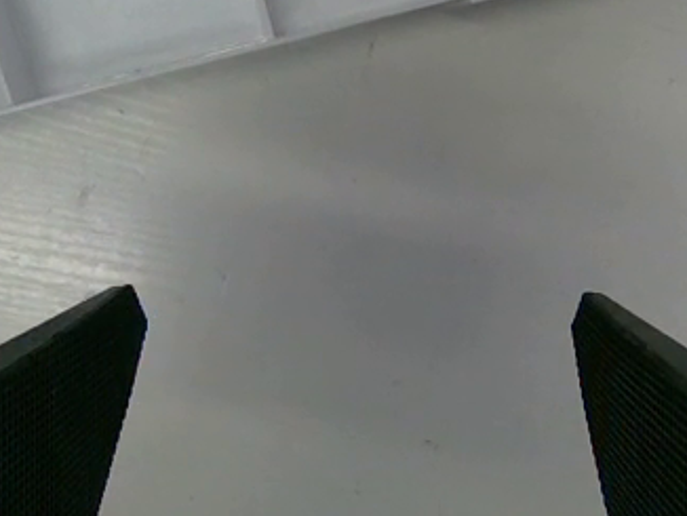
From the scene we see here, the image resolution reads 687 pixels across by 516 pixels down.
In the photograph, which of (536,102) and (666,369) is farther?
(536,102)

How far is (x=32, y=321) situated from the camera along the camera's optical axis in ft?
0.979

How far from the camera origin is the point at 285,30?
279mm

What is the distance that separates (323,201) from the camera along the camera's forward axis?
0.299 meters

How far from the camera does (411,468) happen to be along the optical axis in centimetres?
33.2

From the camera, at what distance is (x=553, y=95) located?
0.977 feet

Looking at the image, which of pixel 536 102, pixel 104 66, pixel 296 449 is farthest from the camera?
pixel 296 449

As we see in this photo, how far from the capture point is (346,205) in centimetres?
30.0

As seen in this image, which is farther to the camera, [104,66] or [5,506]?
[104,66]

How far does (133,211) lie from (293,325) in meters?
0.071

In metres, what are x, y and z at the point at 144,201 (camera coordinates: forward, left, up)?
(0.291, 0.069, 0.020)

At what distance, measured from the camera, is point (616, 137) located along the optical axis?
30.5 cm

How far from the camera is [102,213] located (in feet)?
0.954

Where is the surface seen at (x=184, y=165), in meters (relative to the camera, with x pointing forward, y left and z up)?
(0.289, 0.055, 0.033)

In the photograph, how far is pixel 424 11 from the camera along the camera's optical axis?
28.5 centimetres

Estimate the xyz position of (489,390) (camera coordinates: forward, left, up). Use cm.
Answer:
(32.7, -5.8, -5.2)

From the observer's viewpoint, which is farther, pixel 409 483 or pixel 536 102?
pixel 409 483

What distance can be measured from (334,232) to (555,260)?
8.7 cm

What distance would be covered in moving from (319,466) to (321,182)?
0.369ft

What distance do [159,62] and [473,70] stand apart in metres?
0.110

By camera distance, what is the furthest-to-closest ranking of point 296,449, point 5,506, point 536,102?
1. point 296,449
2. point 536,102
3. point 5,506

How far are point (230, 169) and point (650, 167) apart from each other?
15.8cm

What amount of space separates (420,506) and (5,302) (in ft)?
0.579
